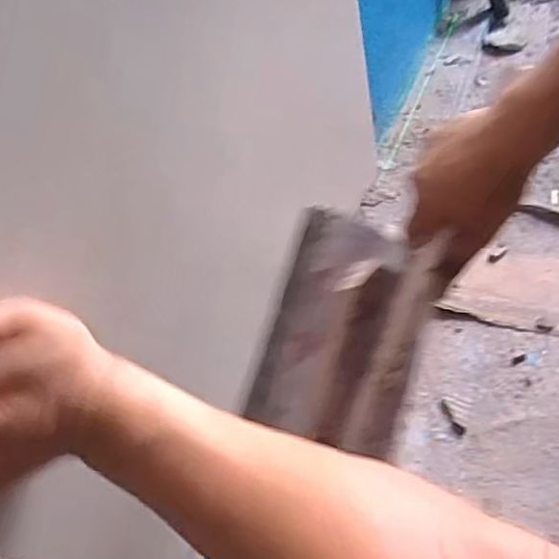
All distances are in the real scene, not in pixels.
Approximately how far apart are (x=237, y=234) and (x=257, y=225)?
1.55 inches

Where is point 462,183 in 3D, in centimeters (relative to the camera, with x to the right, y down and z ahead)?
(13.2, -6.8, 42.3)

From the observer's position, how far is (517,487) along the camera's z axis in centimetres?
62.9

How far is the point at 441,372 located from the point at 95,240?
624 millimetres

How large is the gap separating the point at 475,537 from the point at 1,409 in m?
0.23

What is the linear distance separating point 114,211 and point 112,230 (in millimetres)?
32

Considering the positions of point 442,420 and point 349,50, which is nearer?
point 442,420

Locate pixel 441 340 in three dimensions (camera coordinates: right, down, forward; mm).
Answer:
(200, 75, 747)

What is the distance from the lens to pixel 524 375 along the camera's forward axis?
2.288ft

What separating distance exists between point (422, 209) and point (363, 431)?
0.18m

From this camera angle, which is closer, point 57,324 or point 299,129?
point 57,324

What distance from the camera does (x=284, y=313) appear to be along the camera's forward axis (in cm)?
46.8

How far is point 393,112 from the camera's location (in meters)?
0.94

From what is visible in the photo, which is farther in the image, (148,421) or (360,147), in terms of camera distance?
(360,147)

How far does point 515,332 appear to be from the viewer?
0.73 meters

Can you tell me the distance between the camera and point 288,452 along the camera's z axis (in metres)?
0.32

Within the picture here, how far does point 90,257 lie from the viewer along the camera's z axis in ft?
3.50

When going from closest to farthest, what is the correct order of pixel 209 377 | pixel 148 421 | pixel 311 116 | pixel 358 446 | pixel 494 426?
pixel 148 421
pixel 358 446
pixel 494 426
pixel 311 116
pixel 209 377

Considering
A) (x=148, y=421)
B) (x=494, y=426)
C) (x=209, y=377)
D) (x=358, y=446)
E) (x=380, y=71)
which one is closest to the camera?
(x=148, y=421)

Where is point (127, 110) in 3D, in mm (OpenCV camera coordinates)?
(-231, -262, 960)

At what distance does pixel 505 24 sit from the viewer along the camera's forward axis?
1134mm

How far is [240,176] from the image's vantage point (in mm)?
1077

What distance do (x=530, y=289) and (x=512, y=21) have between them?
2.226 feet
